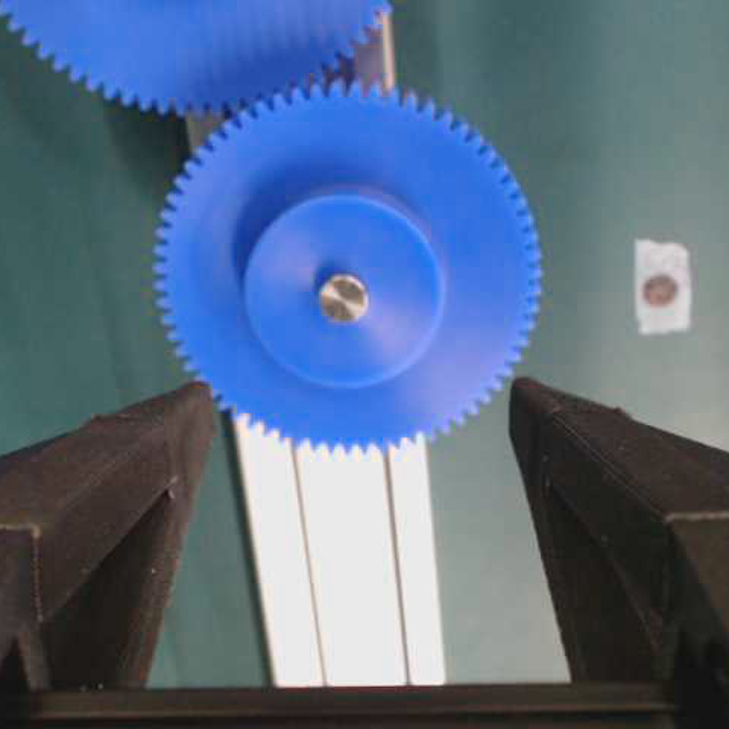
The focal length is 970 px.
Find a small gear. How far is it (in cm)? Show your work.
Location: (348, 269)
Opposite edges: (159, 234), (538, 298)
Apparent size = sqrt((538 - 159)^2 + (298 - 234)^2) = 384 px
Real size ≈ 8.6 cm
Distance = focal length * real size / apparent size = 970 * 8.6 / 384 = 21.7 cm
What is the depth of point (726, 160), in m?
0.319
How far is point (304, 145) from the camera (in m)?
0.206
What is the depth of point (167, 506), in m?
0.145
